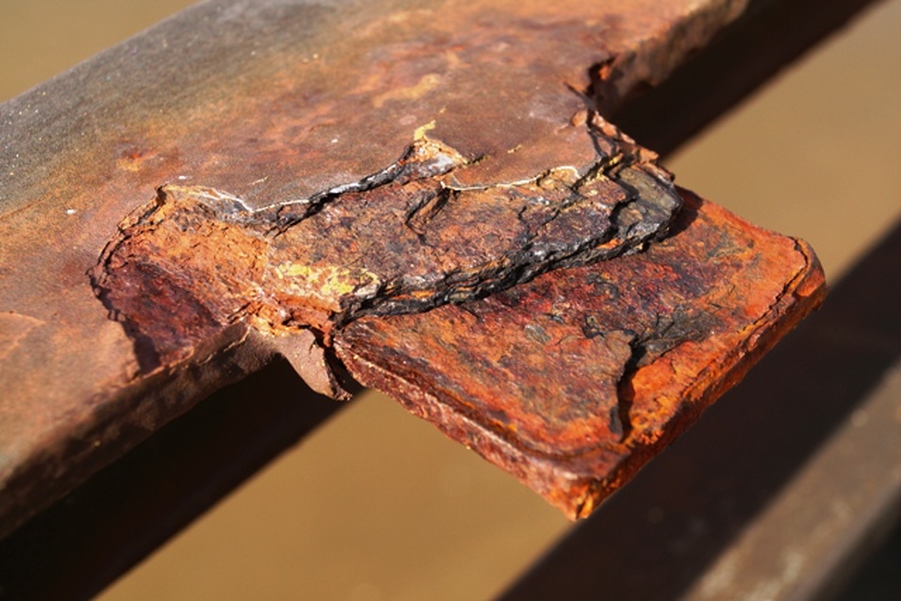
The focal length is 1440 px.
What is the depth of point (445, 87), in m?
0.30
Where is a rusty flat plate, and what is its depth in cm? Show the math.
Position in the image: (596, 353)
Edge pixels: (410, 408), (820, 282)
Apparent span = sqrt((820 - 410)^2 + (408 - 282)^2) = 429 px
Actual span ≈ 7.5 cm
Depth = focal length * actual span / apparent span = 1440 * 7.5 / 429 = 25.2 cm
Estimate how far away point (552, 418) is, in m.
0.24
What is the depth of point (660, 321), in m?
0.26
